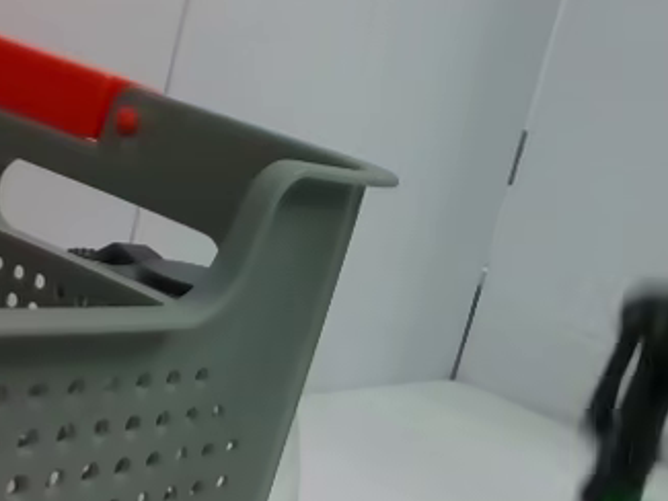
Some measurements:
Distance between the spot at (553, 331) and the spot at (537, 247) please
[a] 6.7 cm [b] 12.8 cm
a
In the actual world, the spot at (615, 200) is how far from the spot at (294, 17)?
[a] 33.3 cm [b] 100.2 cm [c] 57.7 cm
a
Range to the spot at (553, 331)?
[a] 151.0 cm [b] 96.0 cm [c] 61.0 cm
b
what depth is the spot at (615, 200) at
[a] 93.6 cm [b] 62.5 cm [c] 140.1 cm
a
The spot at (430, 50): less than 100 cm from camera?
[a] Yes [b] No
a
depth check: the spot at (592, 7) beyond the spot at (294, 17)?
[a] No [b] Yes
b
